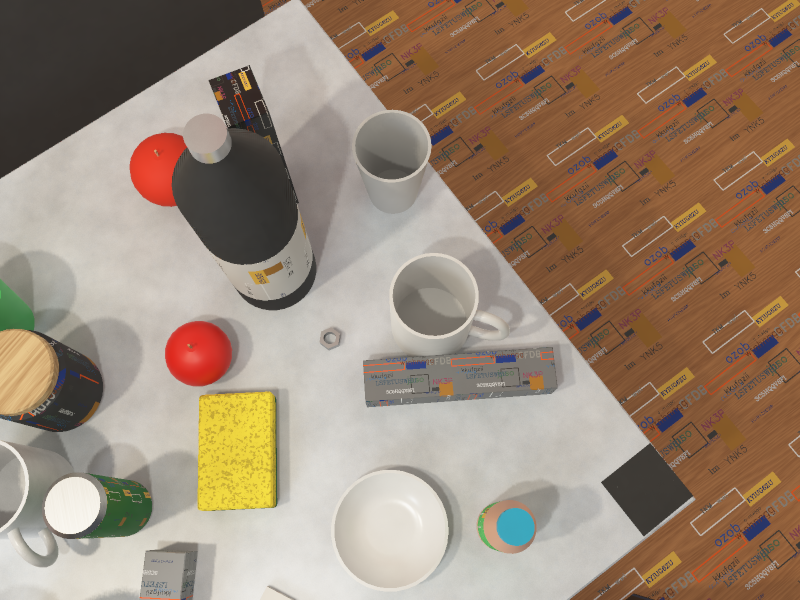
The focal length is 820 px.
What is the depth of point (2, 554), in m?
0.787
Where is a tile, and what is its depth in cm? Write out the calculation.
Position in the image: (647, 489)
Edges: (626, 463), (668, 515)
Span in pixels = sqrt((668 - 626)**2 + (515 - 463)**2) = 67 px
Real span ~ 6.2 cm
Distance = focal length * real span / span in pixels = 820 * 6.2 / 67 = 75.9 cm
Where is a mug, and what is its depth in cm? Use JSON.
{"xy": [437, 307], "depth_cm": 84.5}
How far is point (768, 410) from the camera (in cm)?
149.8
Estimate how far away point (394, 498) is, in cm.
79.5
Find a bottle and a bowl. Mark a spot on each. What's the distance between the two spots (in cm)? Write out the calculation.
Bottle: at (244, 212), depth ~ 61.4 cm
Bowl: at (389, 530), depth ~ 78.7 cm
Offset across the image ~ 30.4 cm
Depth offset = 78.7 - 61.4 = 17.3 cm
Total distance = sqrt(offset across the image**2 + depth offset**2) = sqrt(30.4**2 + 17.3**2) = 35.0 cm
